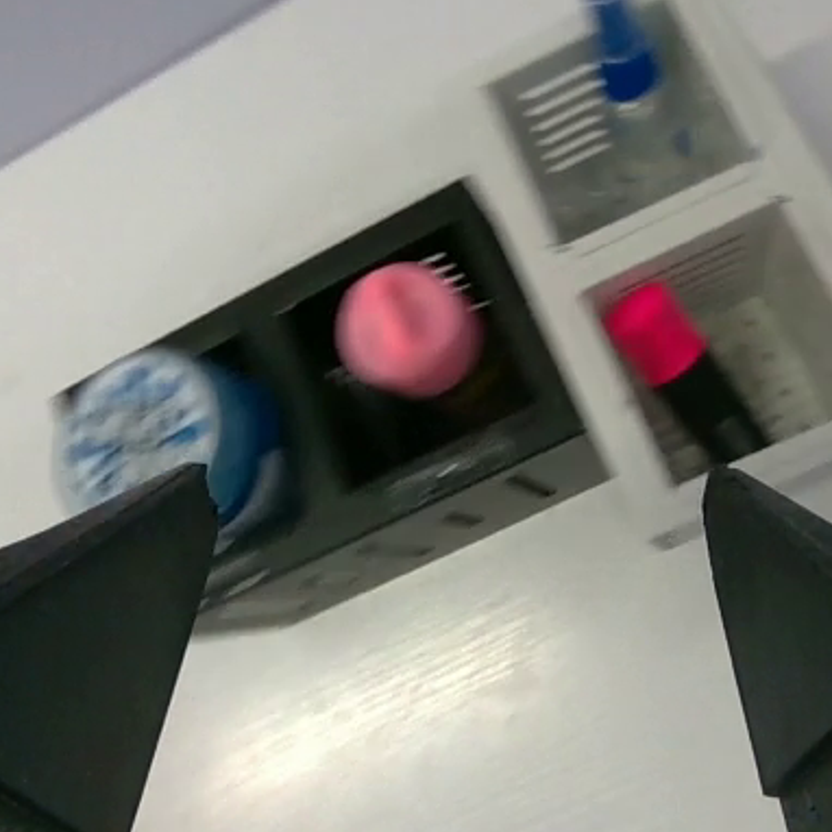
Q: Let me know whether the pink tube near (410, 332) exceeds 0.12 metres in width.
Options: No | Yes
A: No
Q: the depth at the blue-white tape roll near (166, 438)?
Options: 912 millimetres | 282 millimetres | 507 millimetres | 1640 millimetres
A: 282 millimetres
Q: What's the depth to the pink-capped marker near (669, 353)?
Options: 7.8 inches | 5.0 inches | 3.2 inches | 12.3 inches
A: 12.3 inches
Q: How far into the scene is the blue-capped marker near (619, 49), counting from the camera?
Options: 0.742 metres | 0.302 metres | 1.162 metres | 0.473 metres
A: 0.302 metres
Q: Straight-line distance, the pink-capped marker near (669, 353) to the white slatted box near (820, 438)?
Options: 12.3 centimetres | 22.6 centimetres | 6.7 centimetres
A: 6.7 centimetres
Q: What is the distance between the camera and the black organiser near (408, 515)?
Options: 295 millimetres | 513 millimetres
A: 295 millimetres
